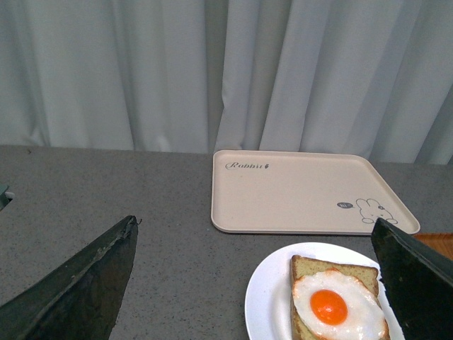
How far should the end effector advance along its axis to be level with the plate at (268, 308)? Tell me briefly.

Approx. 13.7cm.

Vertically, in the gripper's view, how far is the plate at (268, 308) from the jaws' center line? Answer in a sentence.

It's 24.8cm down.

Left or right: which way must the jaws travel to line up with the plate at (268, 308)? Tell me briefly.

right

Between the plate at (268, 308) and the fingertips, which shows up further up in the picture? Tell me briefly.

In the picture, the fingertips appear further up.

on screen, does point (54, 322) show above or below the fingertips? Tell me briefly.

In the photo, point (54, 322) is below the fingertips.

